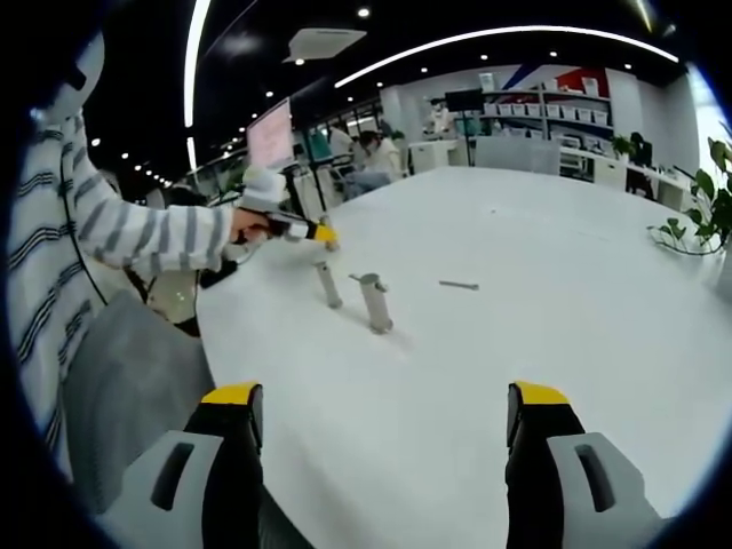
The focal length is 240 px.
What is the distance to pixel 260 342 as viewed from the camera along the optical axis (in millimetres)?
279

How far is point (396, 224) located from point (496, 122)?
5093mm

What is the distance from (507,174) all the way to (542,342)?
2.793 ft

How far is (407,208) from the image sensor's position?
0.596m

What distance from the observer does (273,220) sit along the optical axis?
1.175 feet

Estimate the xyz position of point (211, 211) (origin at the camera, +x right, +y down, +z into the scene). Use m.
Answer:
(-0.256, -0.107, 0.300)

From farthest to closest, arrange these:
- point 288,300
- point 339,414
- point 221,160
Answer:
point 221,160
point 288,300
point 339,414

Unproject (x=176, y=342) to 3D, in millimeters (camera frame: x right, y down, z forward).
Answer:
(-294, 91, 257)

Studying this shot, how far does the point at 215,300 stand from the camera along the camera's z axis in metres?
0.404

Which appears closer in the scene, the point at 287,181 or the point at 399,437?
the point at 399,437

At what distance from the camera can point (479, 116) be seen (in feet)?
12.855

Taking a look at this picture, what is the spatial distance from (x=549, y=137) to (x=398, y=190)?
4.658 m

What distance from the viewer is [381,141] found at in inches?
87.63

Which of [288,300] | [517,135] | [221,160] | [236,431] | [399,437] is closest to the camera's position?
[236,431]

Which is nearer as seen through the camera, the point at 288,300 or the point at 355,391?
the point at 355,391

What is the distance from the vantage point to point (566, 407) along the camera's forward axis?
64mm

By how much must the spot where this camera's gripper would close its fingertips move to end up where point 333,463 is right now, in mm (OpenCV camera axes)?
(-37, 78, 18)

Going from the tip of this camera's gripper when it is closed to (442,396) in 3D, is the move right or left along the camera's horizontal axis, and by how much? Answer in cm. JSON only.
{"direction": "right", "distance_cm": 4.9}

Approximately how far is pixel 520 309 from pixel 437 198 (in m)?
0.468

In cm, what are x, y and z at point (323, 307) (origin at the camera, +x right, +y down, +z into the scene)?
(-7.2, 3.6, 31.8)

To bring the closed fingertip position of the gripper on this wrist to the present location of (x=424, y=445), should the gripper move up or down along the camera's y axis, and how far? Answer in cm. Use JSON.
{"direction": "down", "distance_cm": 6.0}

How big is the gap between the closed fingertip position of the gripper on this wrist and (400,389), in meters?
0.078

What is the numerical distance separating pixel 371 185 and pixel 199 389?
2.237m

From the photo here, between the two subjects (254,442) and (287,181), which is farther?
(287,181)

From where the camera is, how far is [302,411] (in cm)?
18.9

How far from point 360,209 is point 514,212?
40.6 centimetres

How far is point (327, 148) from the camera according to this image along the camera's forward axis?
1731 millimetres
